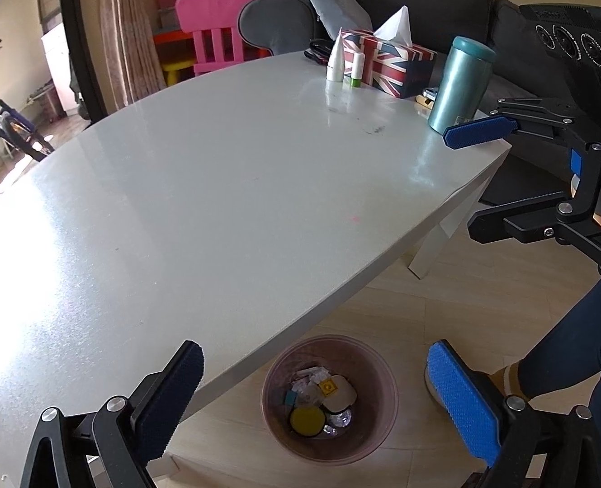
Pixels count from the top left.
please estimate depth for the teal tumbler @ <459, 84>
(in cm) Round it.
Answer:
28 centimetres.
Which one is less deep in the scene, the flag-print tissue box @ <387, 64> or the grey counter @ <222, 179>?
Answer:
The grey counter.
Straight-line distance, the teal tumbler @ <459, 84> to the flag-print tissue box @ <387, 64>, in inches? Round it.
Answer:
6 inches.
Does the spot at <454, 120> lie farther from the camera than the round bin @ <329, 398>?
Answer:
No.
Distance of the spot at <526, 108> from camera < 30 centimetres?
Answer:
Yes.
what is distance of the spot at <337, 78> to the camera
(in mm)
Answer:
451 millimetres.
